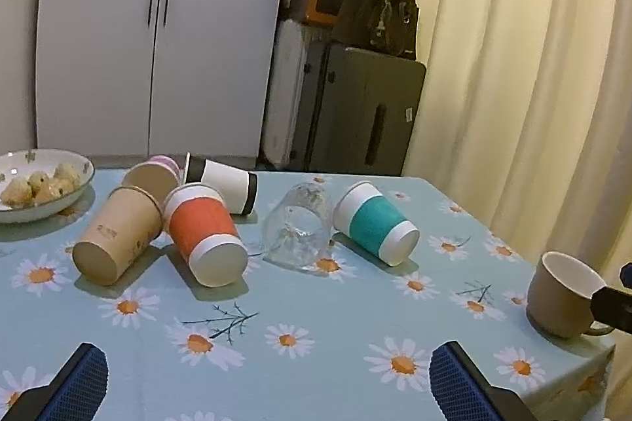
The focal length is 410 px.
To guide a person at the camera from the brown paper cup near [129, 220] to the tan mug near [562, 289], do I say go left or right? Right.
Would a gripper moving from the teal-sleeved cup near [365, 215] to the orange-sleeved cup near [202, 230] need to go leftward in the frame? Yes.
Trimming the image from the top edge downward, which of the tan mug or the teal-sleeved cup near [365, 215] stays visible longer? The tan mug.
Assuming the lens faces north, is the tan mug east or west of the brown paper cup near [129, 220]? East.
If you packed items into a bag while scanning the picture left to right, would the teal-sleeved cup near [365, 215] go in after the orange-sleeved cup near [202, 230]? Yes.
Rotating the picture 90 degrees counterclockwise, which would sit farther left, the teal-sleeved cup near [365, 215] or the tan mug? The teal-sleeved cup.
